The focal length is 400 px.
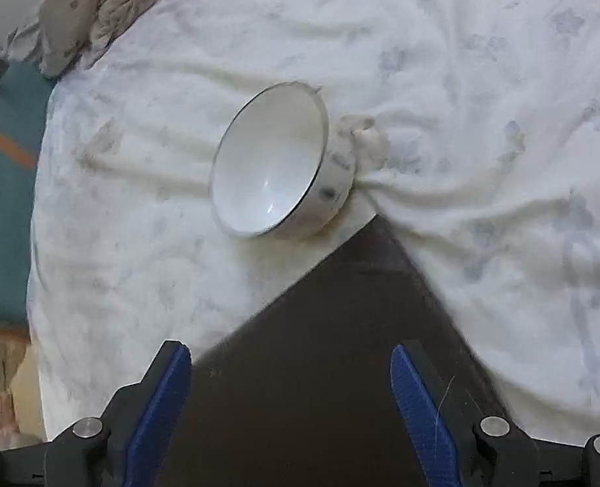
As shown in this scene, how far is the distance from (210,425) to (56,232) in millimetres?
440

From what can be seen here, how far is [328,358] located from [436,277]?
0.083 metres

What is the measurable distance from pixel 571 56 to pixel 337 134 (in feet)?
0.524

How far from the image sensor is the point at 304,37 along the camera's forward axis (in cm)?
33.4

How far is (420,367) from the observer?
98 mm

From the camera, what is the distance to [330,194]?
0.816 ft

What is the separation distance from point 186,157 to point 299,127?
15.9cm

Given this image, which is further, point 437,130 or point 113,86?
point 113,86

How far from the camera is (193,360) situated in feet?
1.031

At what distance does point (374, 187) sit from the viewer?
10.13 inches

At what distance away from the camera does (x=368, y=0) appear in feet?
0.993

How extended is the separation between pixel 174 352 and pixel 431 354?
0.503 feet

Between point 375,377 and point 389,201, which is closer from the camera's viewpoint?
point 375,377

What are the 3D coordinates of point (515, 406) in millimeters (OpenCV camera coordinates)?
(109, 81, 170)

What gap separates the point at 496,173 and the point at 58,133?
2.890 feet

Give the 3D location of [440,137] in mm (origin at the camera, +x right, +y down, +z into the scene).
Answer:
(85, -64, 230)

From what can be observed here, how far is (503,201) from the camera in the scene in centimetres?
19.3

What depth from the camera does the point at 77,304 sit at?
1.524 feet

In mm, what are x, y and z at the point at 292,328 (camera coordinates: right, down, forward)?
(-5, 57, 269)

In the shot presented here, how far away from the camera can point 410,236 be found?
0.235 m

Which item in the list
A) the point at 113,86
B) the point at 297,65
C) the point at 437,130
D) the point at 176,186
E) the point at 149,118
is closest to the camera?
the point at 437,130

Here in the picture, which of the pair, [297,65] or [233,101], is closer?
[297,65]

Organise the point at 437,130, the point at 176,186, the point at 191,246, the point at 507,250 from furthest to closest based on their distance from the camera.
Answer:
the point at 176,186 > the point at 191,246 > the point at 437,130 > the point at 507,250
